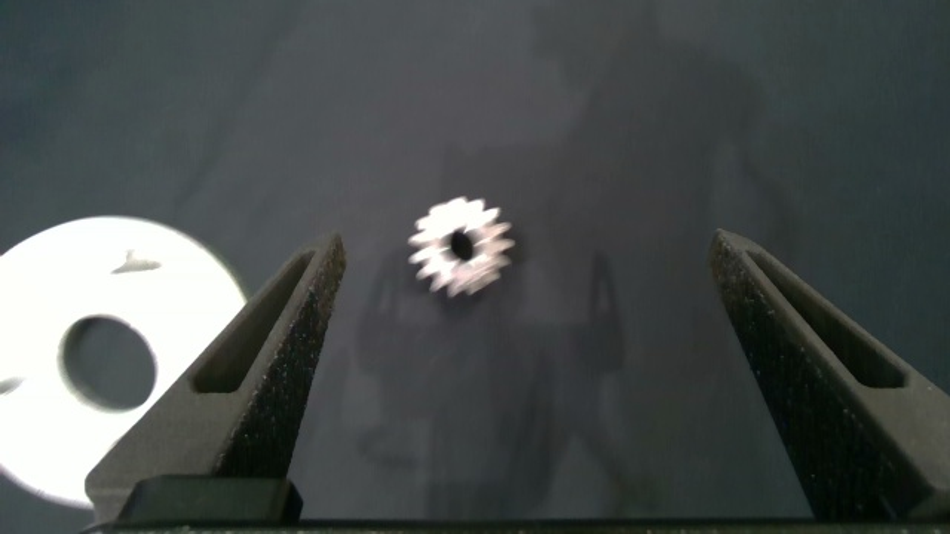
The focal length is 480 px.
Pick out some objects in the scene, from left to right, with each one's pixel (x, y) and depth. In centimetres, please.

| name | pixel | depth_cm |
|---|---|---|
| white plastic ring | [152, 278] | 22.9 |
| small white gear | [460, 244] | 23.4 |

